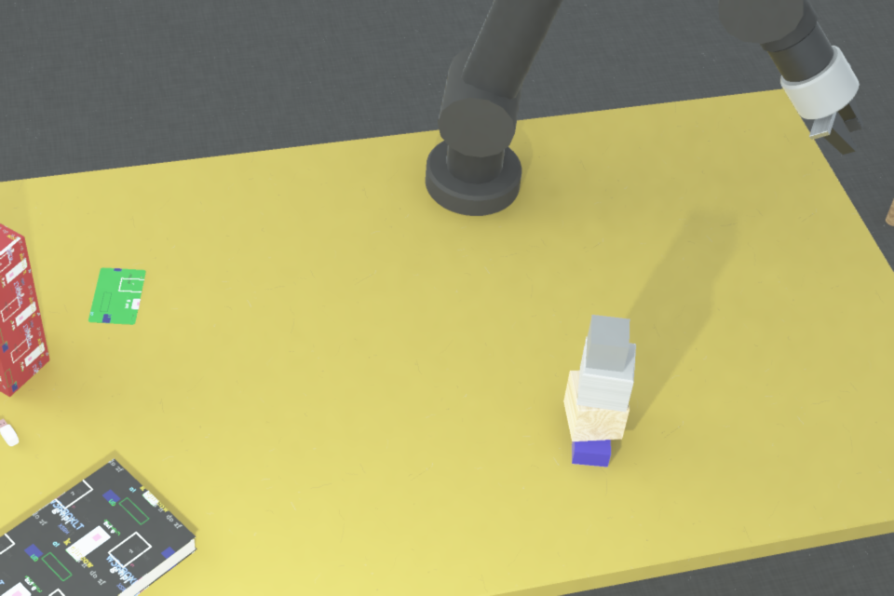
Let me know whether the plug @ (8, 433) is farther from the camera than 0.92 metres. Yes
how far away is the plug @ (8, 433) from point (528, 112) Roughly 1.88 metres
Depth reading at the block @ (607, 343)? Roughly 1.53 metres
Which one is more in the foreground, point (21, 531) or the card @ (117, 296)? Point (21, 531)
